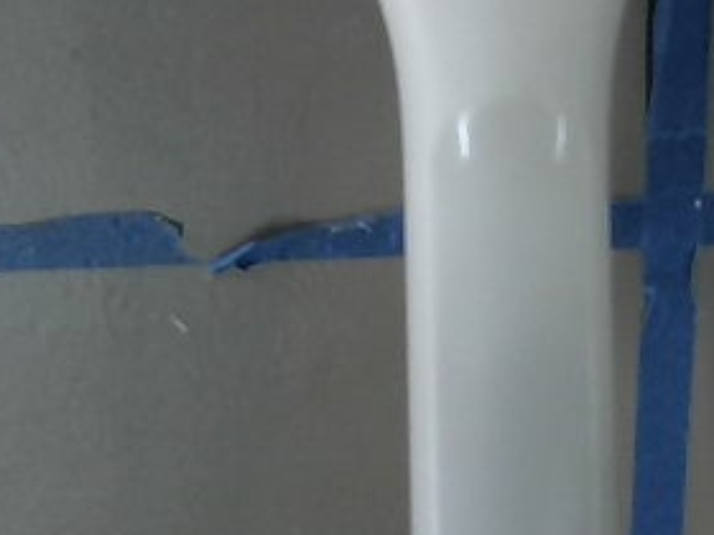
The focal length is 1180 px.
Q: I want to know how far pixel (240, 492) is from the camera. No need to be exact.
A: Maybe 0.22 metres.
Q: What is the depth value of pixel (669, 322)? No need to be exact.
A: Roughly 0.21 metres from the viewpoint.
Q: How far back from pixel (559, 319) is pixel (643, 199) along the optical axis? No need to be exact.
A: 0.08 metres behind.
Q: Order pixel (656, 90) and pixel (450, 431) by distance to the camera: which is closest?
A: Pixel (450, 431) is closer to the camera.
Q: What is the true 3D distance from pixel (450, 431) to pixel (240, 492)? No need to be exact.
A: Roughly 0.11 metres.
